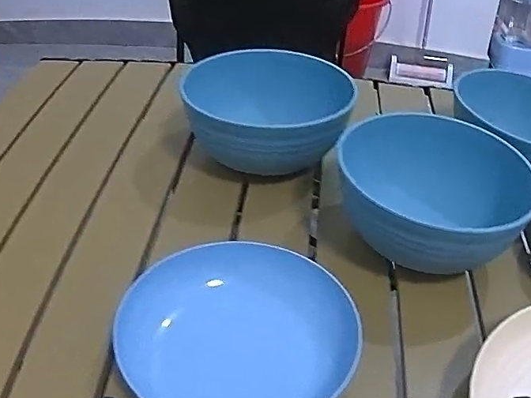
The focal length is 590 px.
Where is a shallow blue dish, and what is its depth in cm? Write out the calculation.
Pixel: (236, 342)
Endpoints: (112, 341), (361, 341)
Size in the image = 361 − 112 = 249 px
True size ≈ 14.2 cm
Distance = focal length × true size / size in the image = 590 × 14.2 / 249 = 33.6 cm
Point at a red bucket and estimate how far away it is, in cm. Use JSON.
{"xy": [381, 3], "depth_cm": 149.0}
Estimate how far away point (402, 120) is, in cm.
45.6
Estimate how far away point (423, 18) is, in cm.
170.4
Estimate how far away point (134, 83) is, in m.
0.612
